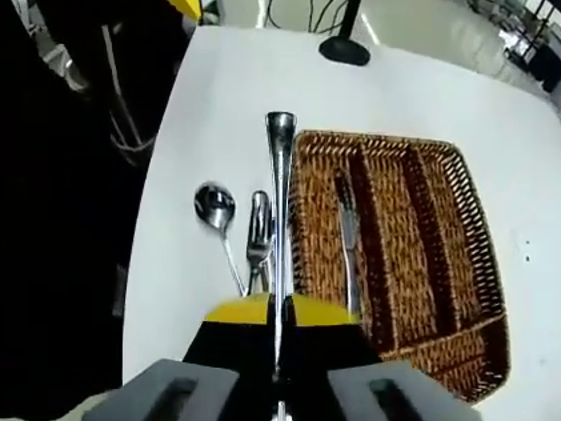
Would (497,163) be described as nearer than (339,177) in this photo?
No

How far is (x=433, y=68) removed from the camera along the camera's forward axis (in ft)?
1.73

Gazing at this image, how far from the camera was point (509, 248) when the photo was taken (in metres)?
0.35

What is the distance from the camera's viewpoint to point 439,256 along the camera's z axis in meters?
0.29

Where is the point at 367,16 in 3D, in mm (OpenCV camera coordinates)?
(888, -1908, 2232)

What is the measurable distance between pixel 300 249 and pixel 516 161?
52.6cm

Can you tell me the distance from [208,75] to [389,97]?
319 millimetres

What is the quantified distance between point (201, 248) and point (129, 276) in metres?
0.09

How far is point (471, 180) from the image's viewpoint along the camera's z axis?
0.33 metres

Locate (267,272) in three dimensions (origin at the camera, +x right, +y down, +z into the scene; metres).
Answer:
(-0.014, 0.066, 0.296)

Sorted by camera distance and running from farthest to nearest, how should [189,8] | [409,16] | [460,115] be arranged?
1. [409,16]
2. [460,115]
3. [189,8]

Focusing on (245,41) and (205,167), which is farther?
(245,41)

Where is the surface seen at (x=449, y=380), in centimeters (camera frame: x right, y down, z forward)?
(20.5, 21.8, 25.4)

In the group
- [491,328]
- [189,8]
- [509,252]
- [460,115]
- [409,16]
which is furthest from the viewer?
[409,16]

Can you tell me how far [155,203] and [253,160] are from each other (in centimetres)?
13.5

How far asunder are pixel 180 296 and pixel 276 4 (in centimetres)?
268.5

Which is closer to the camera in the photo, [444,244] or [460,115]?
[444,244]

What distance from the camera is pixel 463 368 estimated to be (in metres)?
0.26

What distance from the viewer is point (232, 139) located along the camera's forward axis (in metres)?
0.36

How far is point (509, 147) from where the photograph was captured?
1.492 ft

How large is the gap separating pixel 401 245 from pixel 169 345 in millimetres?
287

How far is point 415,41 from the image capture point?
7.060 ft

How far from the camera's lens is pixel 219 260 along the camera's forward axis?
297mm
